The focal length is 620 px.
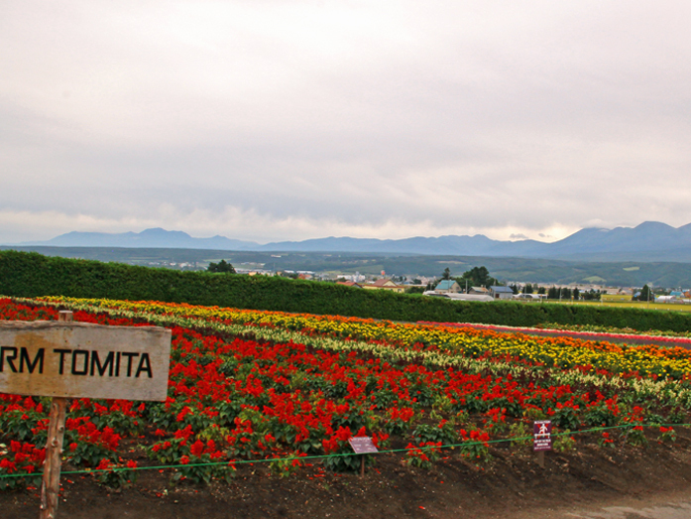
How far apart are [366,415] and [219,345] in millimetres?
5425

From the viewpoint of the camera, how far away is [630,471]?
25.4ft

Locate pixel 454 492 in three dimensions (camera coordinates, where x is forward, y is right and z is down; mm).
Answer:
(6654, 1179, 2516)

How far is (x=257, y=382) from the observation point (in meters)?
8.79

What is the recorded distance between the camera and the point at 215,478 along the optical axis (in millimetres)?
6094

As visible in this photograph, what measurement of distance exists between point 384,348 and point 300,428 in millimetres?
7467

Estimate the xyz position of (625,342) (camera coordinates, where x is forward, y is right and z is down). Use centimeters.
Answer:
(2125, 983, 294)

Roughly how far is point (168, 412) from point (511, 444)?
4.29 metres

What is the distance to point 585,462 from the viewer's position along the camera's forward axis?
25.5 feet

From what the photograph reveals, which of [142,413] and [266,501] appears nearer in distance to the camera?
[266,501]

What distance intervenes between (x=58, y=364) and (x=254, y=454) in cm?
280

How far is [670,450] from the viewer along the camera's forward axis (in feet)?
27.9

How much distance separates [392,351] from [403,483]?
7.12 metres

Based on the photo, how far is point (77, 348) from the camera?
14.8 feet

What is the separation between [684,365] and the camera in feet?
46.2

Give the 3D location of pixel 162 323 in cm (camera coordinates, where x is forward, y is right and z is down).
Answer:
(1670, -476, 166)

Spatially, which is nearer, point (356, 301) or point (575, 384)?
point (575, 384)

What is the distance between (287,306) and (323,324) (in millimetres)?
11981

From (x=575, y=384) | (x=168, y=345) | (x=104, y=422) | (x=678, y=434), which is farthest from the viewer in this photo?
(x=575, y=384)

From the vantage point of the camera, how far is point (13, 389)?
445cm

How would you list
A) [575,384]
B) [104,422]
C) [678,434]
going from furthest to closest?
[575,384], [678,434], [104,422]

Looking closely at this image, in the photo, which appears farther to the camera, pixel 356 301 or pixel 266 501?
pixel 356 301

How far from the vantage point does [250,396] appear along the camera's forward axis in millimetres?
8388
